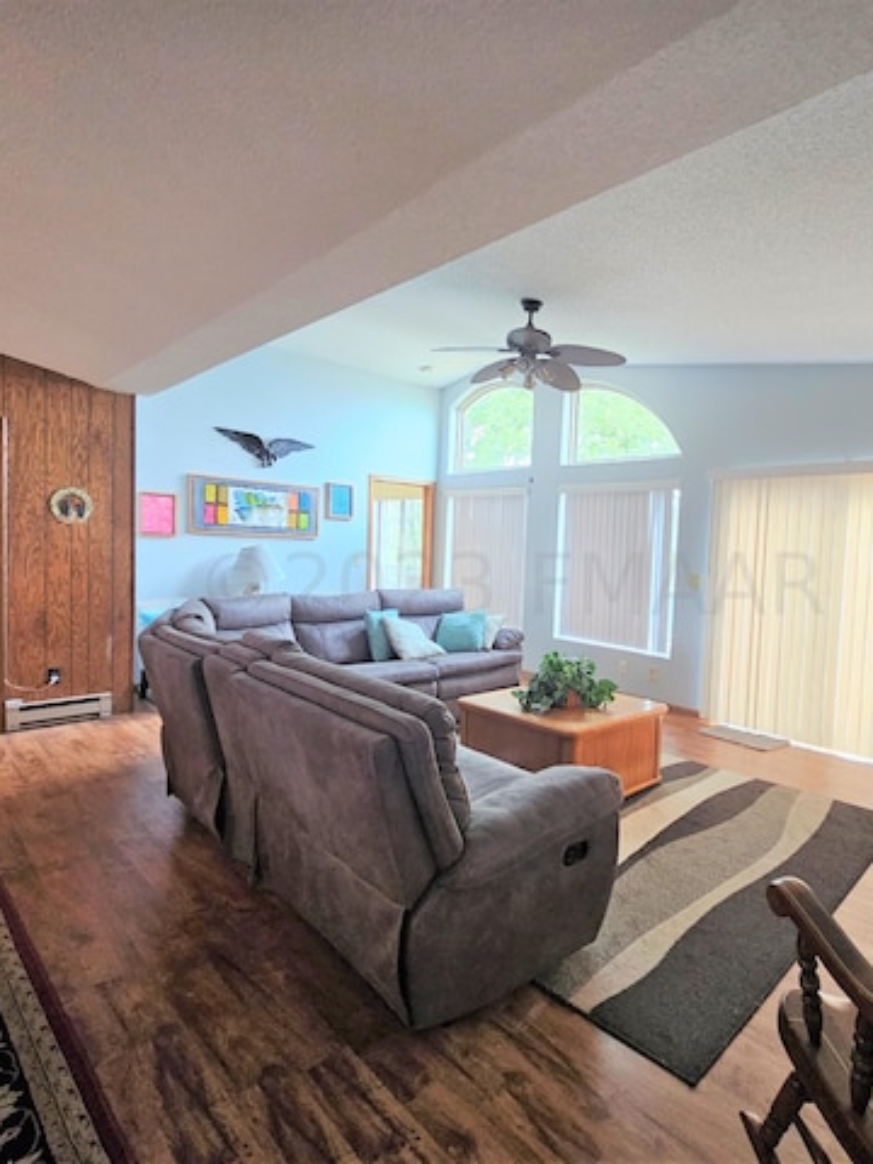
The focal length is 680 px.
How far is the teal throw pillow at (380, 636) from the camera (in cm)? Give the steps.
Edges: (381, 609), (378, 662)
True size: about 39.0 cm
Size in the image = sqrt((381 - 378)^2 + (662 - 609)^2) = 53 px
Depth = focal length * true size / size in the image = 680 * 39.0 / 53 = 500.4 cm
